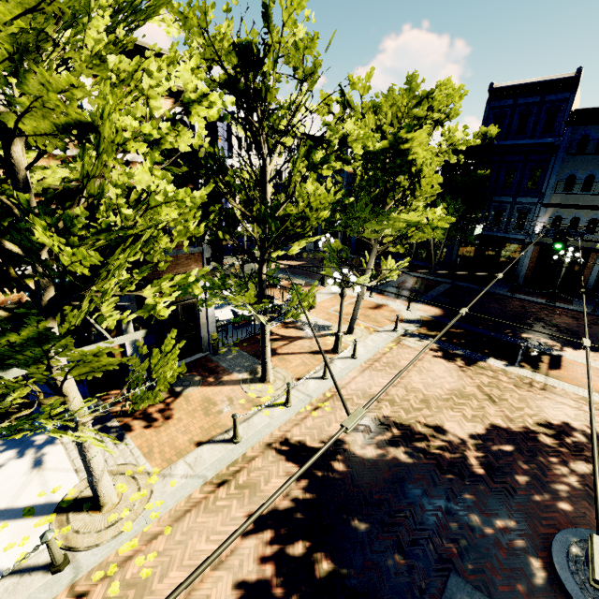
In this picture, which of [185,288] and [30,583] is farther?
[185,288]

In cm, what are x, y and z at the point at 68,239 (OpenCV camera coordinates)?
(-273, -72, 355)

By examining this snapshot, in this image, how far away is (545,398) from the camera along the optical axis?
10.6m

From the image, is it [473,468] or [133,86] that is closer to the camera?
[133,86]

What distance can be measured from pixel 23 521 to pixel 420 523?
8.12m

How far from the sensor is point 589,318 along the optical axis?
18031 mm

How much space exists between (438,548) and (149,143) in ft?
29.9

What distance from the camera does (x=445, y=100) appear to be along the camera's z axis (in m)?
8.54

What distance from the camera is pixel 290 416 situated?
919 centimetres

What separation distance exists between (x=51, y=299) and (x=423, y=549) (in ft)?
26.3

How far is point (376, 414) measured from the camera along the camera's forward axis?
9.51 m

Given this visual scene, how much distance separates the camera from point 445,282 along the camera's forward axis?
23.8 m

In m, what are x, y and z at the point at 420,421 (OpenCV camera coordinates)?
(3.76, 3.79, 9.28)

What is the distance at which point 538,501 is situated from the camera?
23.0 ft

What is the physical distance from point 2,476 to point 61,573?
3.19 meters

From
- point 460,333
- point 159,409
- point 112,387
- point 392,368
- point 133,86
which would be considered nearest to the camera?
point 133,86

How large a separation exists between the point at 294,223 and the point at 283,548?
7014mm

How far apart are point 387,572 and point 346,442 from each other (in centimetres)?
304

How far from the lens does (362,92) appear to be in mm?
8906

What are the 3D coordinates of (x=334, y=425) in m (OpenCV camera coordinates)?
(1.05, 3.77, 8.98)

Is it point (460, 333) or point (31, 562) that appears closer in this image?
point (31, 562)

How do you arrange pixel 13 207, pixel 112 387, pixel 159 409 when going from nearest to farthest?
pixel 13 207 → pixel 159 409 → pixel 112 387

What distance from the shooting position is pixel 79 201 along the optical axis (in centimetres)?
384
